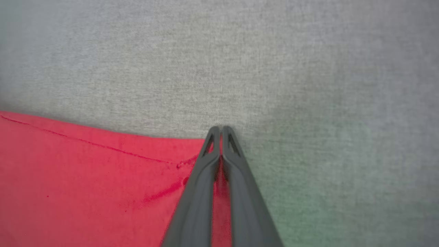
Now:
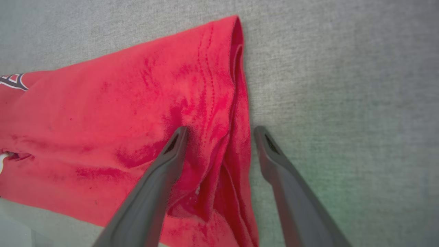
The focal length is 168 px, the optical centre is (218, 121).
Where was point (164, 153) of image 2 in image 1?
moved
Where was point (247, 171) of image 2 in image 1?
moved
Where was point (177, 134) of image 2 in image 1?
moved
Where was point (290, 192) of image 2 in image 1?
on the gripper
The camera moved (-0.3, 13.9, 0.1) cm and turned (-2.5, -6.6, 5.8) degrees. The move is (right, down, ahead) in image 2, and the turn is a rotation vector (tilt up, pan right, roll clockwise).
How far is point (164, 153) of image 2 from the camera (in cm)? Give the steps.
In image 1: it moved, so can't triangulate
Depth ≈ 8.4 cm
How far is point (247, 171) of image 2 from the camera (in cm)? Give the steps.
In image 1: it moved, so can't triangulate
Depth ≈ 9.9 cm
